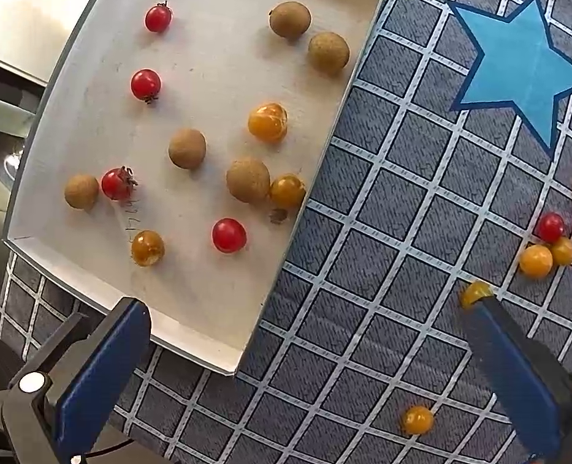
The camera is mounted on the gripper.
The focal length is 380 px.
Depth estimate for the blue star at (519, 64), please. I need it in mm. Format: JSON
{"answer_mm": 218}

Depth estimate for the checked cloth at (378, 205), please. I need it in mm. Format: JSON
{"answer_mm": 237}

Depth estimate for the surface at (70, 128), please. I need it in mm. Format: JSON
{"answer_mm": 261}

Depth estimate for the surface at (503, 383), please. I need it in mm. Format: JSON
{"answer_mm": 82}

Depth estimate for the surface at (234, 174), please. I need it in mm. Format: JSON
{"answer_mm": 224}

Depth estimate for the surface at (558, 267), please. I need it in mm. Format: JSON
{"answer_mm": 222}

